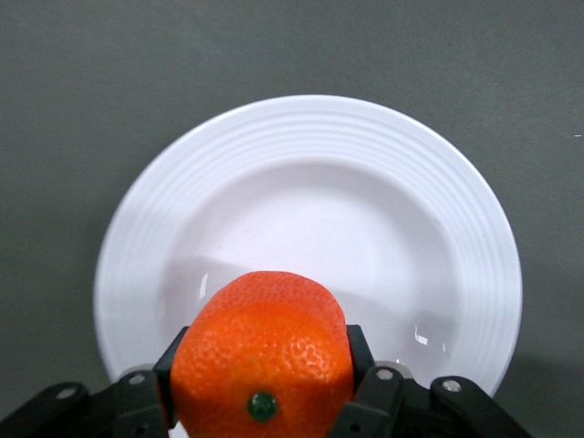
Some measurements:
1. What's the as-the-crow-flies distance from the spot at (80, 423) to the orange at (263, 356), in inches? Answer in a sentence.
The segment joining the spot at (80, 423) and the orange at (263, 356) has a length of 2.2 inches.
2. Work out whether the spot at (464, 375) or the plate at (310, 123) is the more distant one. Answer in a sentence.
Checking the spot at (464, 375) against the plate at (310, 123), the farther from the camera turns out to be the spot at (464, 375).
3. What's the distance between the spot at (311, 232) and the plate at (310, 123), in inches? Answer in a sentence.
As the crow flies, the spot at (311, 232) to the plate at (310, 123) is 2.4 inches.
